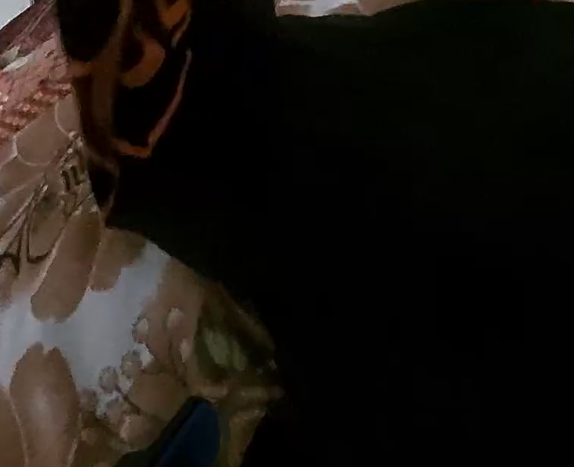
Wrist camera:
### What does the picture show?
The picture shows a big black cloth item lying on a brown and whitish floral-patterned fabric.

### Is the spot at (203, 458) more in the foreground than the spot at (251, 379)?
Yes.

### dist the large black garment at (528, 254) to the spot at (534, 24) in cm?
16.1

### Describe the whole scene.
A large piece of black fabric covers most of the view, with an orange and black patterned section at the upper left. It lies over a brown and pale fabric printed with flower and leaf shapes. A dark blue object pokes into view at the bottom edge.

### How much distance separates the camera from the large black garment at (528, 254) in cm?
14.9

